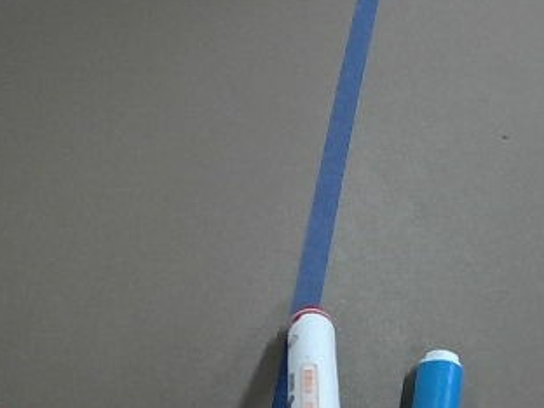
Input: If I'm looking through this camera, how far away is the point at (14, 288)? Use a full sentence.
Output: From where the picture was taken, the point at (14, 288) is about 255 millimeters away.
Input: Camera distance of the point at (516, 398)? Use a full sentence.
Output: Measured from the camera, the point at (516, 398) is 291 millimeters away.
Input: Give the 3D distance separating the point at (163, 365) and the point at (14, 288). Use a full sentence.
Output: Measured point to point, the point at (163, 365) and the point at (14, 288) are 53 millimeters apart.
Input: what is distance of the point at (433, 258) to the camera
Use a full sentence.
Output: The point at (433, 258) sits 312 millimeters from the camera.
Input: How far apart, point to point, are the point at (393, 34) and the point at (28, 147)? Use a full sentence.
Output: Taking depth into account, the point at (393, 34) and the point at (28, 147) are 176 millimeters apart.
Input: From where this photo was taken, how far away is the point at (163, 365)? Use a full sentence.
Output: The point at (163, 365) has a depth from the camera of 257 millimeters.
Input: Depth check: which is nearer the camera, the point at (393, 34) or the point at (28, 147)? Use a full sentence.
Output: Of the point at (393, 34) and the point at (28, 147), the shallower in depth is the point at (28, 147).
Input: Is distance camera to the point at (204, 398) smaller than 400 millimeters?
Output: Yes
